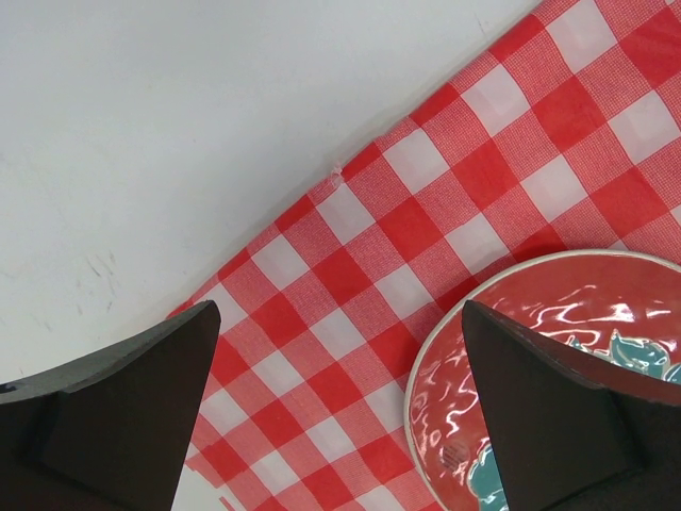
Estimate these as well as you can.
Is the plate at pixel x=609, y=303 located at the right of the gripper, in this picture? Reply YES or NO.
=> YES.
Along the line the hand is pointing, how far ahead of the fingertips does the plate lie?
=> Approx. 5.8 centimeters.
